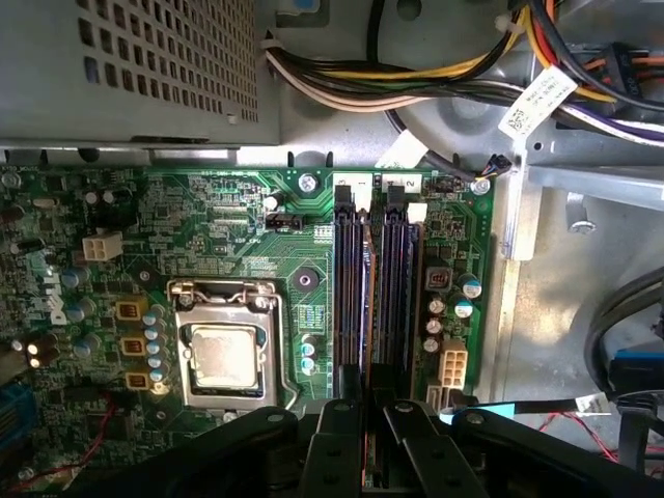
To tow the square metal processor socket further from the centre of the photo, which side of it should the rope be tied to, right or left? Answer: left
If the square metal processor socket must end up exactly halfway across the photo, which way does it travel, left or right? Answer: right
